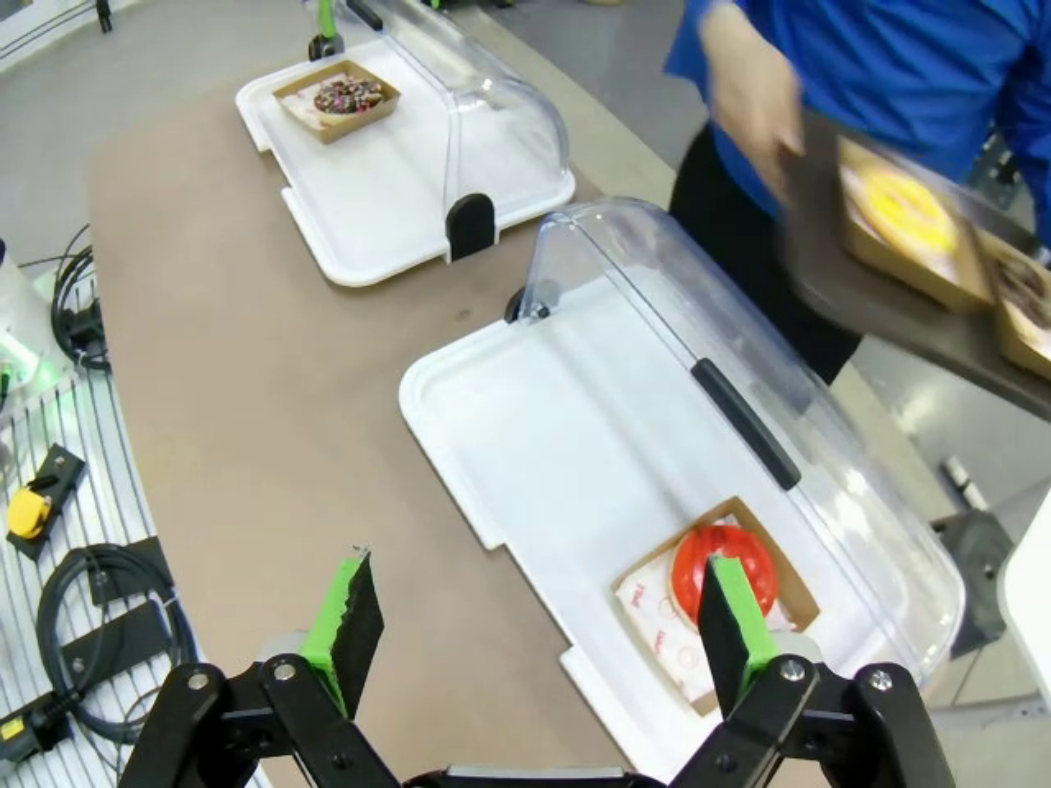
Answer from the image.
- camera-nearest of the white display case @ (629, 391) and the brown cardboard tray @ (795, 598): brown cardboard tray
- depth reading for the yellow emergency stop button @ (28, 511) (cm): 53.5
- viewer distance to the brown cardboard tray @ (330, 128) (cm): 66.1
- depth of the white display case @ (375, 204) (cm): 63.5
